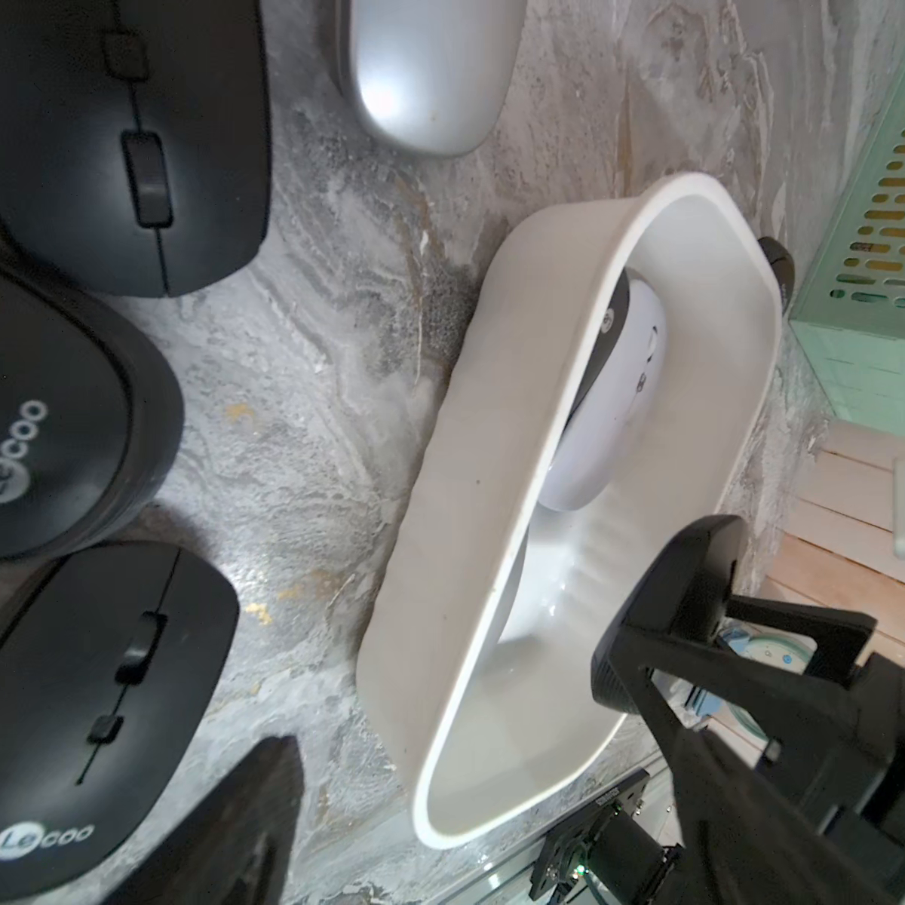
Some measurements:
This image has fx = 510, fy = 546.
<question>If the jaws kept going straight ahead, would they pass within 50 millimetres of the white mouse near x=623, y=369? Yes or no?</question>
<answer>no</answer>
<question>displacement to the full-view Lecoo mouse near x=40, y=752, fingertip origin, gripper axes
In mm, please.</question>
<answer>106 millimetres left, 23 millimetres down, 16 millimetres forward</answer>
<question>Estimate how much forward motion is left before the fingertips draw even with the white mouse near x=623, y=369. In mm, please.</question>
<answer>161 millimetres</answer>
